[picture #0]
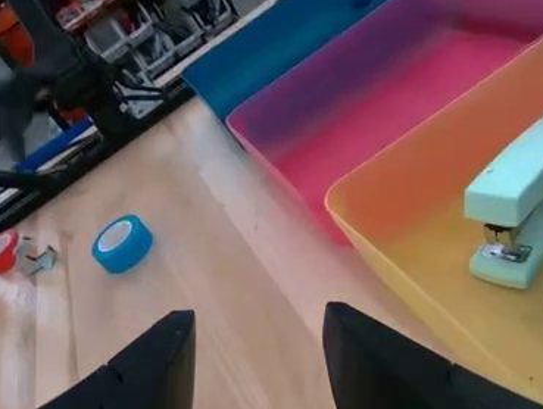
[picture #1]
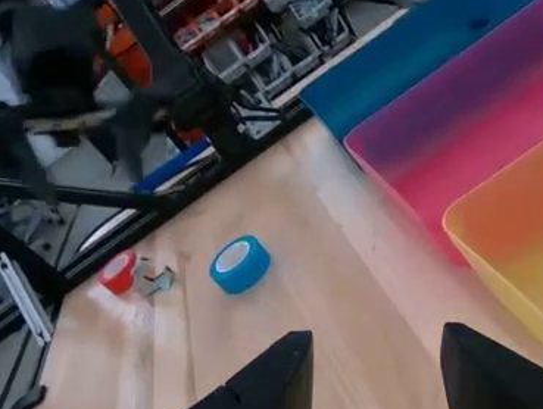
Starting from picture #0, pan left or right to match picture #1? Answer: left
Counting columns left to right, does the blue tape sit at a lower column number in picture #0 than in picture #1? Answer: yes
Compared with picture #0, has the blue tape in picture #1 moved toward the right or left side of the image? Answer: right
